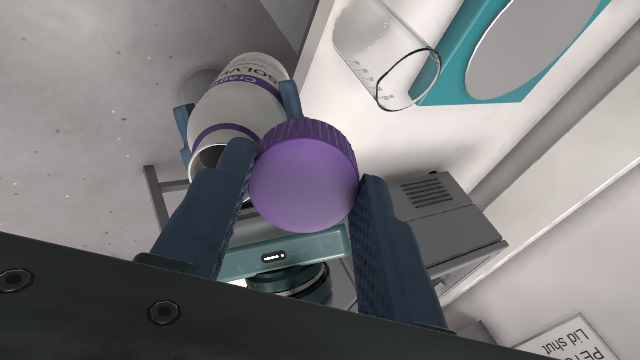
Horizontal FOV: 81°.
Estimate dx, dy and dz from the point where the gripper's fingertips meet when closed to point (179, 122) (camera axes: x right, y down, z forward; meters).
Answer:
(-0.091, -0.039, 0.109)

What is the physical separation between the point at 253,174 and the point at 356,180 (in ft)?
0.129

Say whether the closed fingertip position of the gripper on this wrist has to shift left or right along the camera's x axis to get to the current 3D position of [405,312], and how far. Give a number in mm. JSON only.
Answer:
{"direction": "right", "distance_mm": 27}

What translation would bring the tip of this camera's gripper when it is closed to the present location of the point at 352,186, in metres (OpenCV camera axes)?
(0.019, 0.003, -0.007)

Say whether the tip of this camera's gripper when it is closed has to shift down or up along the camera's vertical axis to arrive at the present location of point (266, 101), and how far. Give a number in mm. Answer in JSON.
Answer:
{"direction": "up", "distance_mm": 48}

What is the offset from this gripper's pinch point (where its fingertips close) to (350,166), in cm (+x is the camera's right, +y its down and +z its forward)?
(1.8, -0.4, -1.1)

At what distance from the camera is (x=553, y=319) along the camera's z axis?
0.875m

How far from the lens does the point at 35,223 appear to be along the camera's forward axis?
1559 mm

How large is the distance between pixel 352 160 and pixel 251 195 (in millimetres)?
42

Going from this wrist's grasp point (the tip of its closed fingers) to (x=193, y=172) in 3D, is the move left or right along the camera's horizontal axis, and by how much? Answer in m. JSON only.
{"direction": "left", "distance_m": 0.063}

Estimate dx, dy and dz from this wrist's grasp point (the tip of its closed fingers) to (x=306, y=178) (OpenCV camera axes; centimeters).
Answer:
(0.1, 0.0, -0.9)

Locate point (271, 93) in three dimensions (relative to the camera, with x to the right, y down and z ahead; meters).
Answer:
(-0.033, -0.058, 0.254)

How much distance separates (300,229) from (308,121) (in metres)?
0.044

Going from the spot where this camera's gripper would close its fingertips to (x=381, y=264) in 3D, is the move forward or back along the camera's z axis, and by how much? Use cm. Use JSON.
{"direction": "back", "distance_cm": 4.7}

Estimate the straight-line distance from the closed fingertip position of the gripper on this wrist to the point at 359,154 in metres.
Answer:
0.456

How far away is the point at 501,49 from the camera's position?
48.6 centimetres

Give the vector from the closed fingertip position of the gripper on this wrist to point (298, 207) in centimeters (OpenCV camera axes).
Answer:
(-0.2, 1.2, -0.2)

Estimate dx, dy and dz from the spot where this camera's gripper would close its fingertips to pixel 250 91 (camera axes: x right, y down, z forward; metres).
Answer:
(-0.037, -0.054, 0.082)

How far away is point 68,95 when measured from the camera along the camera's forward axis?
3.953 feet

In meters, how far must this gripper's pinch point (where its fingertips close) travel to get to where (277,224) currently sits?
0.022
